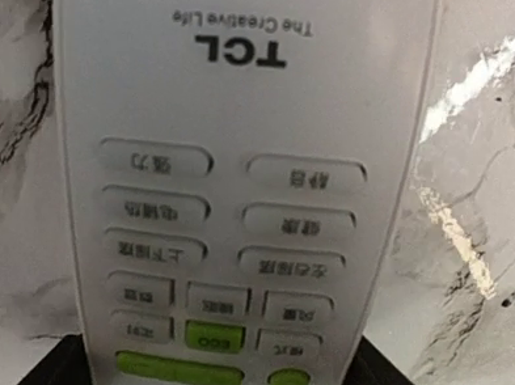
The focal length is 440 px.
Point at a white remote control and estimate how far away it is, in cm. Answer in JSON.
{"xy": [243, 50], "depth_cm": 5.9}
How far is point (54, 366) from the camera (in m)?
0.075
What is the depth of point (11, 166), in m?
0.086
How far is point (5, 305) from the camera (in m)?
0.100
